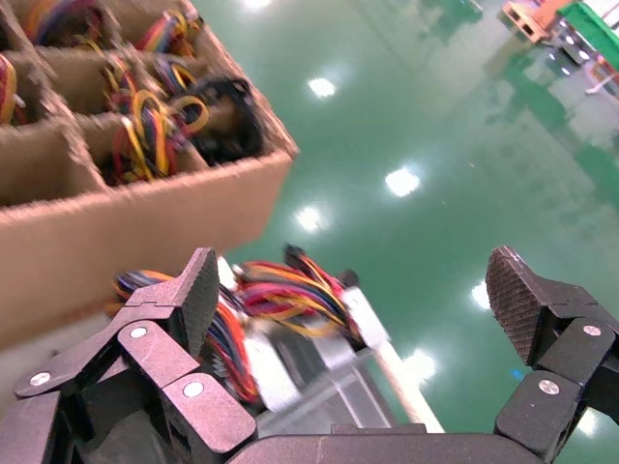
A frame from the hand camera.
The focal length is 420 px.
How far is the spot at x=388, y=374 located from the spot at x=240, y=197, in inches? Digits only. 10.6
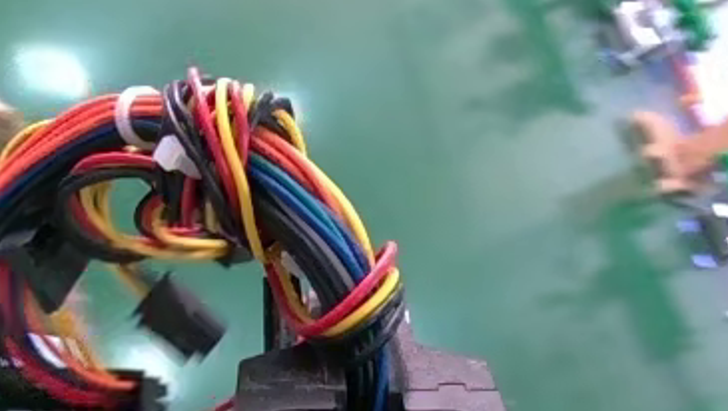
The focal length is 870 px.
How far is the spot at x=485, y=408 located from the spot at x=152, y=112, in inches? Digits only. 2.7
